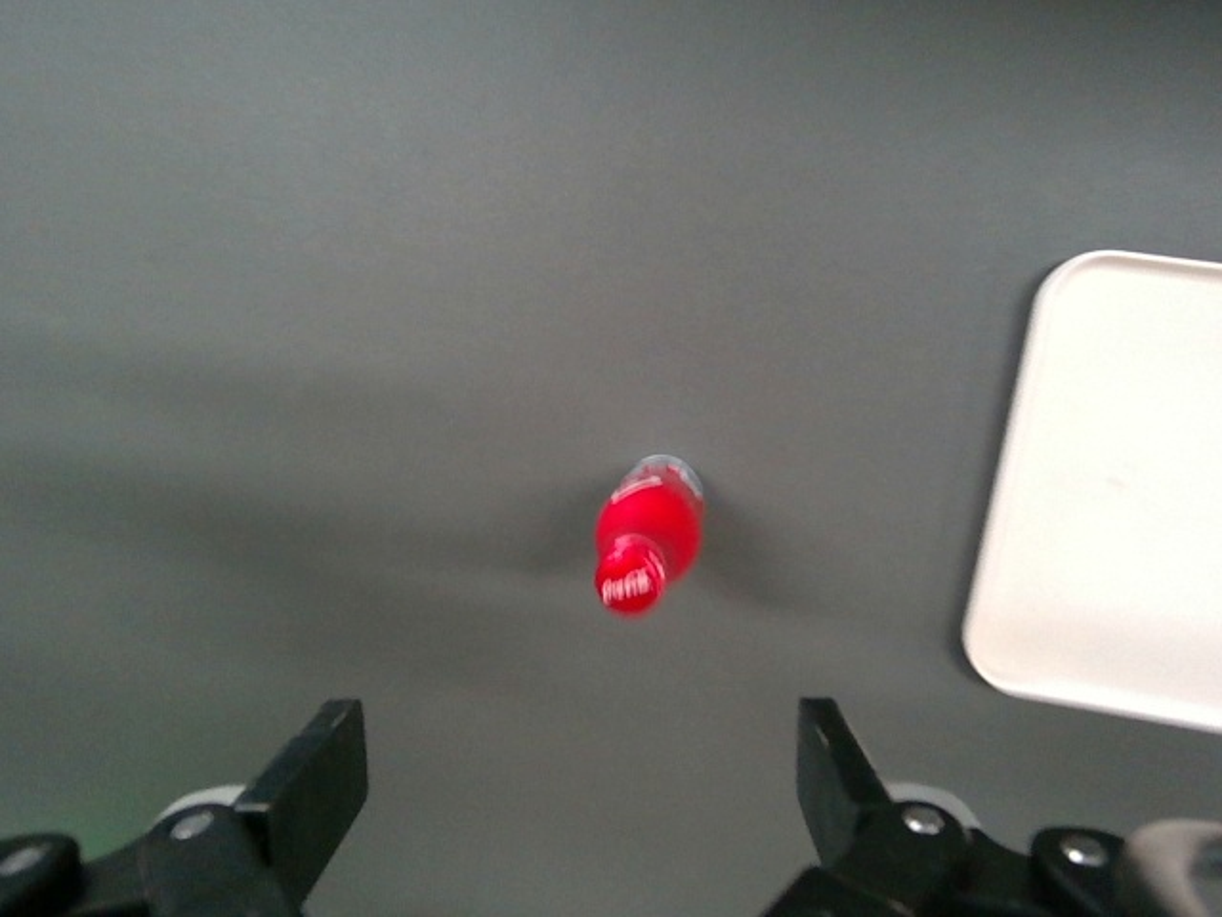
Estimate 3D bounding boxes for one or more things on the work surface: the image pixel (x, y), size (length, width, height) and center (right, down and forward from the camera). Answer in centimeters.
1. red bottle: [648, 532]; [4.7, 4.0, 18.8]; [2.2, 2.7, 37.1] cm

